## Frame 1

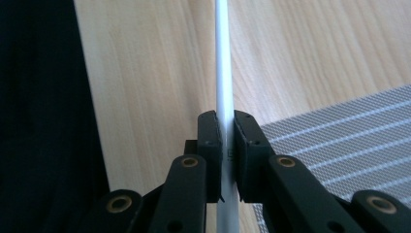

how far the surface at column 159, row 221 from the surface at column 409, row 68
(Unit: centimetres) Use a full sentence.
The segment joining the surface at column 159, row 221 and the surface at column 409, row 68 has a length of 21.1 centimeters.
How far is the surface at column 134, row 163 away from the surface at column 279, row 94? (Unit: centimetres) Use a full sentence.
A string stretched from the surface at column 134, row 163 to the surface at column 279, row 94 would measure 11.8 centimeters.
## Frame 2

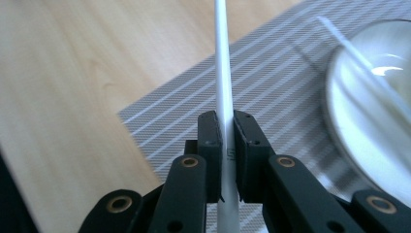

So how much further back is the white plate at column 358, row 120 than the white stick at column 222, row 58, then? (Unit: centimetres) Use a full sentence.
The range offset of the white plate at column 358, row 120 beyond the white stick at column 222, row 58 is 7.1 centimeters.
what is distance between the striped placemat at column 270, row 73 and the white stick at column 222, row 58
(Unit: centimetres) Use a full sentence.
The striped placemat at column 270, row 73 and the white stick at column 222, row 58 are 10.3 centimeters apart.
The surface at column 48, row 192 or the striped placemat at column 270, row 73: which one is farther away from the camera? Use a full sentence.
In this photo, of the surface at column 48, row 192 and the striped placemat at column 270, row 73, the more distant one is the striped placemat at column 270, row 73.
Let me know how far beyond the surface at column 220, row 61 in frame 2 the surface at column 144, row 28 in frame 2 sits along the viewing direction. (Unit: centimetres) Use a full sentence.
Measured from the camera, the surface at column 144, row 28 in frame 2 sits behind the surface at column 220, row 61 in frame 2 by 9.2 centimeters.
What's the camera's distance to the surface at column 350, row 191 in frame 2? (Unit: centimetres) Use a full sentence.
The surface at column 350, row 191 in frame 2 lies at roughly 18.5 centimeters from the camera.
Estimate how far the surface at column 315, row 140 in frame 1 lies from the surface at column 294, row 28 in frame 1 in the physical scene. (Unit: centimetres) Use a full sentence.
The distance of the surface at column 294, row 28 in frame 1 from the surface at column 315, row 140 in frame 1 is about 8.9 centimeters.
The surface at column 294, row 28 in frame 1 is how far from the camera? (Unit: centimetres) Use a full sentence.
Along the camera's viewing axis, the surface at column 294, row 28 in frame 1 is 16.7 centimeters out.
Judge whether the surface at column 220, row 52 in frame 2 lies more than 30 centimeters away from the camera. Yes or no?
No
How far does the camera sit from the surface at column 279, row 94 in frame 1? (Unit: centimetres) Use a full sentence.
The distance between the lens and the surface at column 279, row 94 in frame 1 is 15.8 centimeters.
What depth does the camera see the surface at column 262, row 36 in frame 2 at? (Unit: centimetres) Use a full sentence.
The surface at column 262, row 36 in frame 2 sits 22.6 centimeters from the camera.
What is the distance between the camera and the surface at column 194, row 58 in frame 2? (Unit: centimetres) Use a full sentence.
The camera is separated from the surface at column 194, row 58 in frame 2 by 21.1 centimeters.
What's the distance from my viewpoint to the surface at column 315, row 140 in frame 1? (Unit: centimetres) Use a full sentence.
Looking through the camera, the surface at column 315, row 140 in frame 1 is about 15.3 centimeters away.
